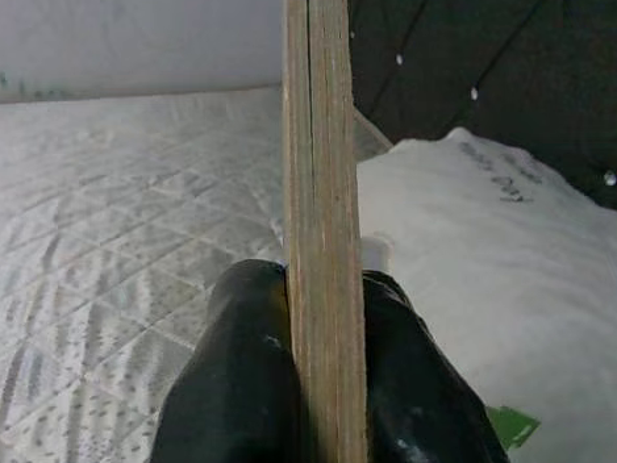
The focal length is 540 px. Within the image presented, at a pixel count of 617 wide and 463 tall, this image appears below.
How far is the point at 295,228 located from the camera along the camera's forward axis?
0.072m

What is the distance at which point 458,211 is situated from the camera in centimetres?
53.1

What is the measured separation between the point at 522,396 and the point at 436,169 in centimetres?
29.8

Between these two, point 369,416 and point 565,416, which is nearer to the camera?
point 369,416

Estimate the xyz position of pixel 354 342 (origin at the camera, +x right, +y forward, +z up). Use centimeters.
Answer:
(0.6, 6.5, -1.4)

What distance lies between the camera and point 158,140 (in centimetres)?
109.9

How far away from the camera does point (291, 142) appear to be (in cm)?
8.1

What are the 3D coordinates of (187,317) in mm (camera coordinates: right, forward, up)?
(-146, 628, -104)

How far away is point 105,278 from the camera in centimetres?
68.7

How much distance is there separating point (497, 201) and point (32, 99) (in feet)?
3.952

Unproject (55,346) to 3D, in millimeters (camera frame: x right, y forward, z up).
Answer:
(-282, 572, -129)

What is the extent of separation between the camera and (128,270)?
2.309ft

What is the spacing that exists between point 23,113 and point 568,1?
1.124m

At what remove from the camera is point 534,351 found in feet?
1.293

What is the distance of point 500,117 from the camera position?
76.2cm

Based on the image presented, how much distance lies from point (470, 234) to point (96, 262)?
19.30 inches

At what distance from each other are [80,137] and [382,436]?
1.172 metres

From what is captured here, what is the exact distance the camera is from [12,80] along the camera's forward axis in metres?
1.274

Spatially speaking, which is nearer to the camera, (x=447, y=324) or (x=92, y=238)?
(x=447, y=324)

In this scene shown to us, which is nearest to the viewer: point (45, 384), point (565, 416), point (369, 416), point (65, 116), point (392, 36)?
point (369, 416)

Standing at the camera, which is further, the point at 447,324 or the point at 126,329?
the point at 126,329

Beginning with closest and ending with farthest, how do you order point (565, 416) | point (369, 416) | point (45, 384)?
point (369, 416) < point (565, 416) < point (45, 384)

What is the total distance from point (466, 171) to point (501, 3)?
29.0cm
